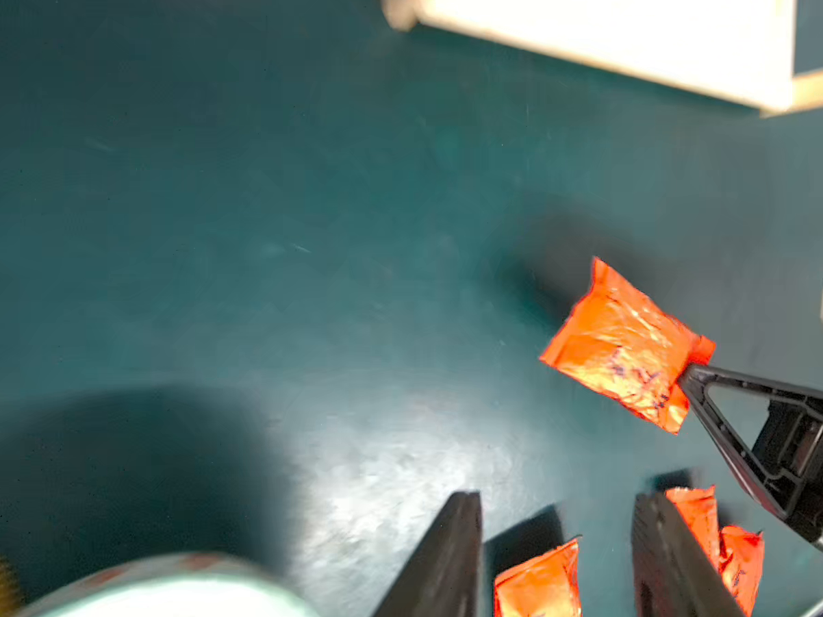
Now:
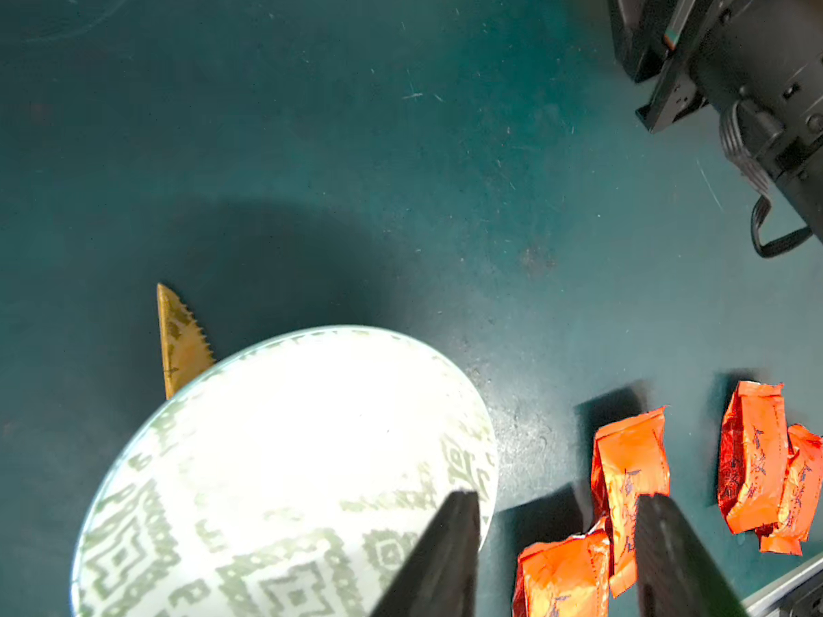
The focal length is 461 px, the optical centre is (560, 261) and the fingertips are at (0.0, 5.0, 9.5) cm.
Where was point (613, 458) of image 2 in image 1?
[515, 604]
